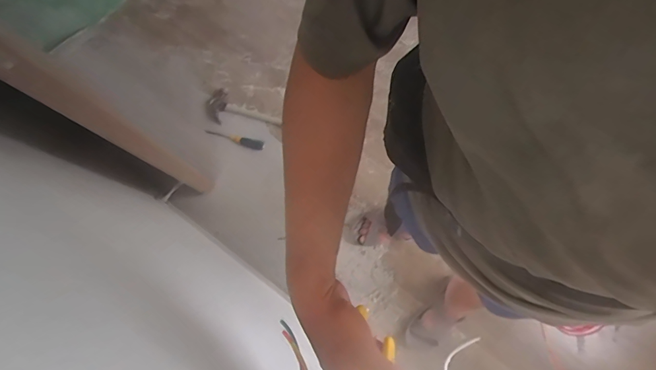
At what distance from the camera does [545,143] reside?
246 millimetres

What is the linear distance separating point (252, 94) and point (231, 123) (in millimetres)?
128

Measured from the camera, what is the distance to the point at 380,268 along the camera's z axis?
1.27 m

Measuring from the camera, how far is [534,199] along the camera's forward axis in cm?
27.4

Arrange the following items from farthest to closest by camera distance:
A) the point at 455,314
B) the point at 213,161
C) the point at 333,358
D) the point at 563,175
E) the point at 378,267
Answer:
the point at 213,161, the point at 378,267, the point at 455,314, the point at 333,358, the point at 563,175

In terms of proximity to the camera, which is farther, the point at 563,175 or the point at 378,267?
the point at 378,267

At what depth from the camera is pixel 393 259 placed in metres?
1.28

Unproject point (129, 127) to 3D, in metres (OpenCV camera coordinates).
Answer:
(-0.640, -0.186, 1.282)

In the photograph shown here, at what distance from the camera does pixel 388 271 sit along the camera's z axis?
4.171ft

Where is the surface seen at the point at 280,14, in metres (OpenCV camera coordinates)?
(-0.170, -0.604, 1.416)

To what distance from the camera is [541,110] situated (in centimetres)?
23.2

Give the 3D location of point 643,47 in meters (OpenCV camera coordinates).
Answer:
(0.136, -0.059, 0.171)

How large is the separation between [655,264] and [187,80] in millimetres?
1528

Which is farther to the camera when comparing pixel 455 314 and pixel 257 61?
pixel 257 61

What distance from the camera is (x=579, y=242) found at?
278mm

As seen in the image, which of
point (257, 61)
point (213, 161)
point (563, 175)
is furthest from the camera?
point (213, 161)

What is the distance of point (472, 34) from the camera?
9.25 inches

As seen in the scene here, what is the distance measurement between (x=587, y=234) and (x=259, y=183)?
1.13 m

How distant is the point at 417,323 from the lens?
1.21 meters

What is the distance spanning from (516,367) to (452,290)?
0.29m

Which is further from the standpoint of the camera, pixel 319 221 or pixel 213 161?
pixel 213 161

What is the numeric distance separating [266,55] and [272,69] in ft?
0.22

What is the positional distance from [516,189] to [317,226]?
0.562 feet
